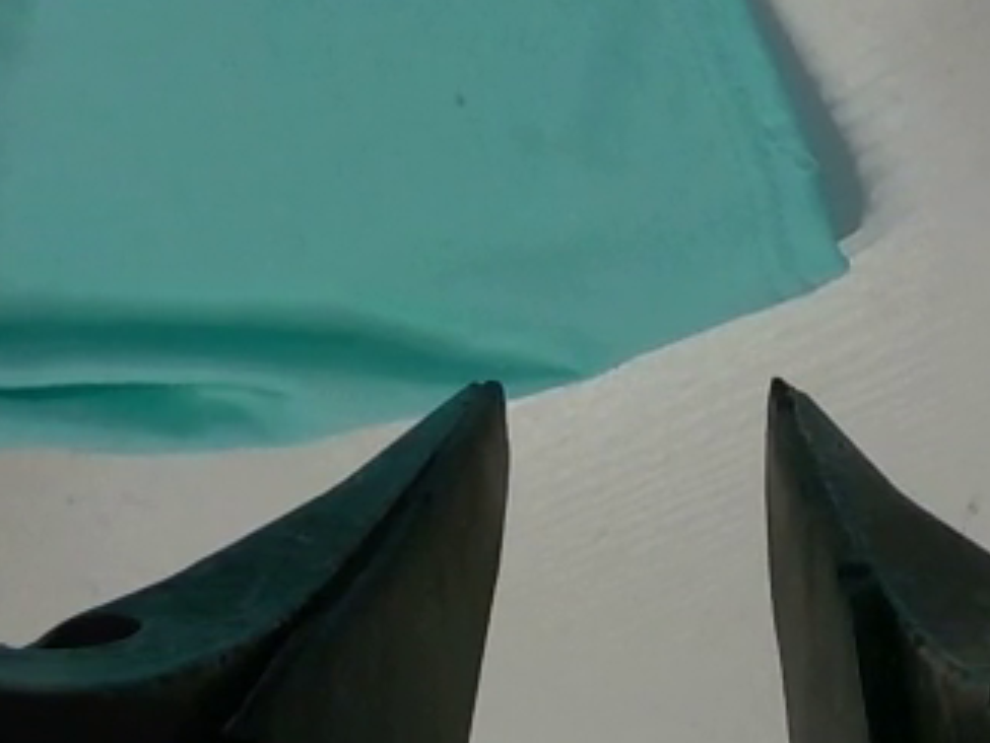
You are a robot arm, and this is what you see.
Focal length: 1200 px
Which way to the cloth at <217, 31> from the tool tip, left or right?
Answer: left
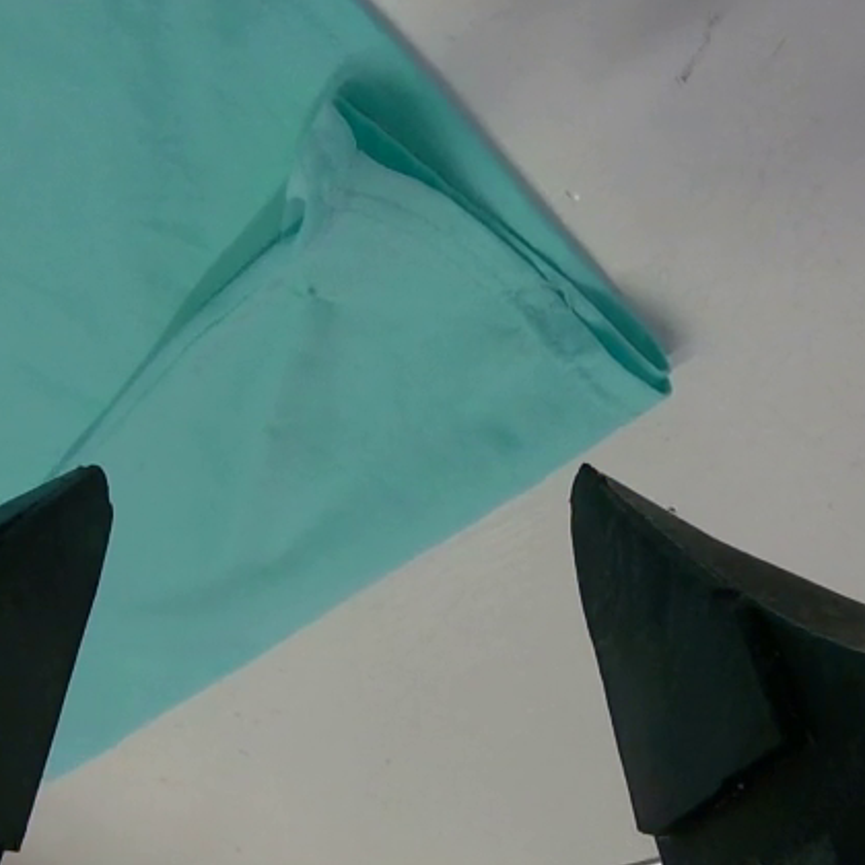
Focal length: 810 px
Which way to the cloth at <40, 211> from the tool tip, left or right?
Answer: left
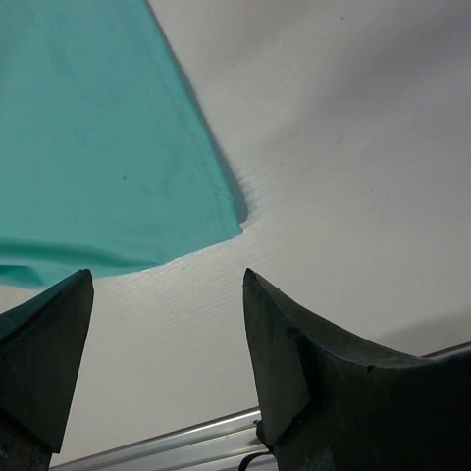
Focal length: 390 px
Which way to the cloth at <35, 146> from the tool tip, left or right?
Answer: left
